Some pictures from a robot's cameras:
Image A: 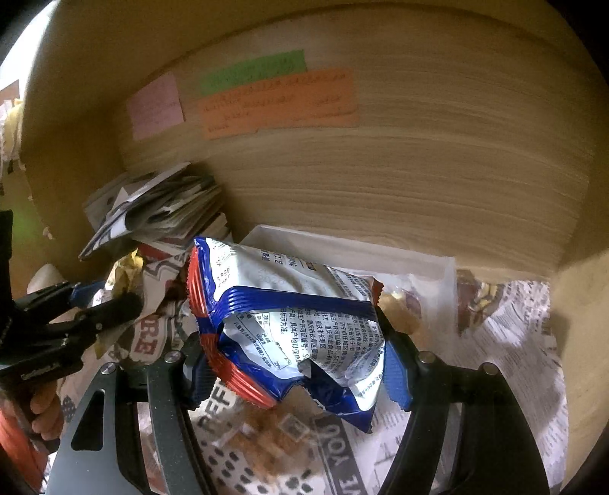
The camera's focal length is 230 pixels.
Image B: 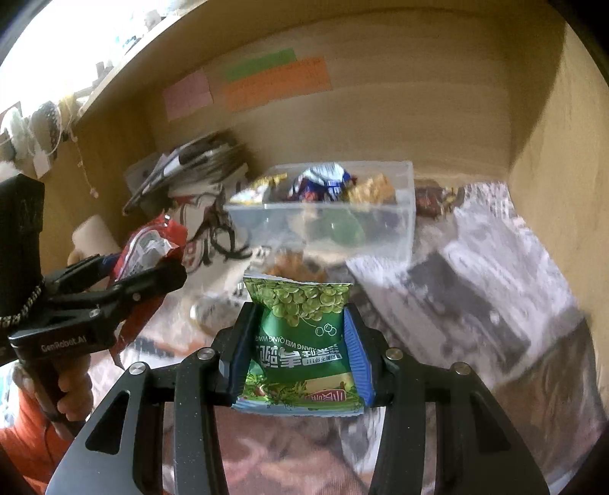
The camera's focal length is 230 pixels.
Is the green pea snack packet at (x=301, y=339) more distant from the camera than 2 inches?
yes
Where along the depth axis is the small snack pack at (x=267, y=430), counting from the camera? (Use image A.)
6.0 inches
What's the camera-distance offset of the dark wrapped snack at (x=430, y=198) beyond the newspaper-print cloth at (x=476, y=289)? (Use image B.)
6.0 inches
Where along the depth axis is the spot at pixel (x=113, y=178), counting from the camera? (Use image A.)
14.1 inches
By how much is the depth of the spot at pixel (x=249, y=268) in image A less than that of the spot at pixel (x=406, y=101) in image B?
7.8 inches
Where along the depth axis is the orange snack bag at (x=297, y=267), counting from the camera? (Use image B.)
10.1 inches
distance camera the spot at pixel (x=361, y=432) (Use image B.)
4.9 inches
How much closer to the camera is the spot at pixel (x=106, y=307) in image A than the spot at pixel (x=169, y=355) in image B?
4.0 inches
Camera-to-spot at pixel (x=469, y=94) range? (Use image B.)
9.1 inches
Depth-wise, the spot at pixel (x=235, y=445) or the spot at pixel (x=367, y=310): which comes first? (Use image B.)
the spot at pixel (x=235, y=445)
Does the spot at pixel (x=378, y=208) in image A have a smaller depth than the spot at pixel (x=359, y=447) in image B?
no
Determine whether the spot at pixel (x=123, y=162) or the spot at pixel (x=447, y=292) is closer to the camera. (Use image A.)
the spot at pixel (x=447, y=292)
